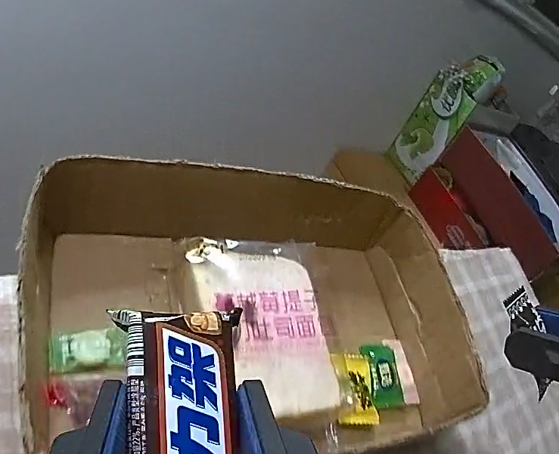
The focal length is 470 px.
<question>Distance of pixel (423, 419) from the lens? Roughly is fine.</question>
<answer>The depth is 29 cm.</answer>
<question>Which lies at the greater depth: pixel (163, 131) or pixel (423, 291)?</question>
<answer>Pixel (163, 131) is the more distant one.</answer>
<question>Can you tell if pixel (268, 126) is closer to the camera than pixel (443, 437)?</question>
<answer>no</answer>
<question>Which of pixel (289, 147) and pixel (198, 116) is the camera farther from?</question>
<answer>I'd go with pixel (289, 147).</answer>
<question>Length of the straight line joining pixel (443, 437) and pixel (289, 147)? Roughly is fine.</question>
<answer>Somewhere around 67 cm.</answer>
